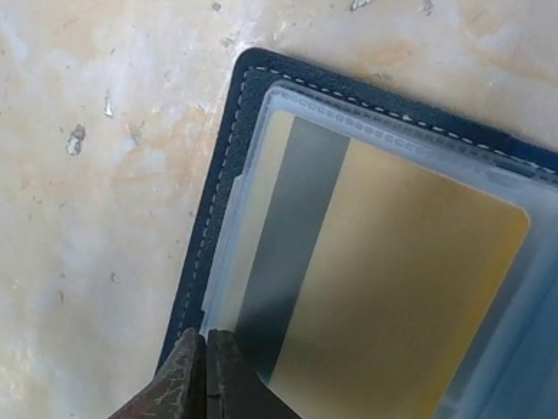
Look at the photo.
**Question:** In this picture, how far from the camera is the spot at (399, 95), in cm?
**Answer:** The spot at (399, 95) has a depth from the camera of 13.0 cm.

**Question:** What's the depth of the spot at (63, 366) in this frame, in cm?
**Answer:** Along the camera's viewing axis, the spot at (63, 366) is 18.4 cm out.

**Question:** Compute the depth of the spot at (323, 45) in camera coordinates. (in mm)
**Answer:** The distance from the camera to the spot at (323, 45) is 136 mm.

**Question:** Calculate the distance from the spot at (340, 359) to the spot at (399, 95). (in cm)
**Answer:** distance from the spot at (340, 359) to the spot at (399, 95) is roughly 5.9 cm

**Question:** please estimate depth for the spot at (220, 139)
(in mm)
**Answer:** In camera coordinates, the spot at (220, 139) has a depth of 150 mm.

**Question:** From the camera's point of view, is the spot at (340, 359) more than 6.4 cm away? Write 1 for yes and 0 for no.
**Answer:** 1

